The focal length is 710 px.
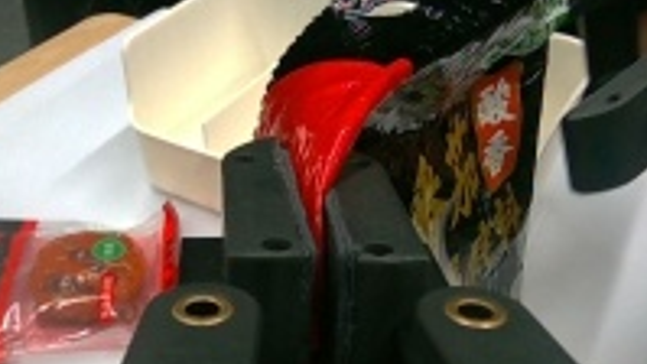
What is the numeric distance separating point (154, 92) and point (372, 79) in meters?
0.329

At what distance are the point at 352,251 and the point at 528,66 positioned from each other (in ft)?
0.270

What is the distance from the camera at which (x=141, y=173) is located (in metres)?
0.446

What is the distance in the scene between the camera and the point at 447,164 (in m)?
0.140

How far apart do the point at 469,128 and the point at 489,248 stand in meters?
0.036

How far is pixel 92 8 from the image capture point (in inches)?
59.04

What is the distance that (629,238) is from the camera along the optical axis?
16.42 inches

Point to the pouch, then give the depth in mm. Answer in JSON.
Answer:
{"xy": [440, 112], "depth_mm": 131}

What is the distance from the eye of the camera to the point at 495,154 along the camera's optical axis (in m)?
0.153

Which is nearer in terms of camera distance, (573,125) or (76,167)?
(573,125)

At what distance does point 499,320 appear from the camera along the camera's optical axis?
0.246ft

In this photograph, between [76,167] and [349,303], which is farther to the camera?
[76,167]

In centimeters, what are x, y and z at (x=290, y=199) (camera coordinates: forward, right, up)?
(9.6, -0.5, -0.2)

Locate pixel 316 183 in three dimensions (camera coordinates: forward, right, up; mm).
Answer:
(101, -1, 0)

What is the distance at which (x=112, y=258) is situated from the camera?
1.147 feet

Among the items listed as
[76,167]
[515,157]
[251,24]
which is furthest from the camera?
[251,24]

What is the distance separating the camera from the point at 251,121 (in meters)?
0.421

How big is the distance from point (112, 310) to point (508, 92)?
0.789 ft
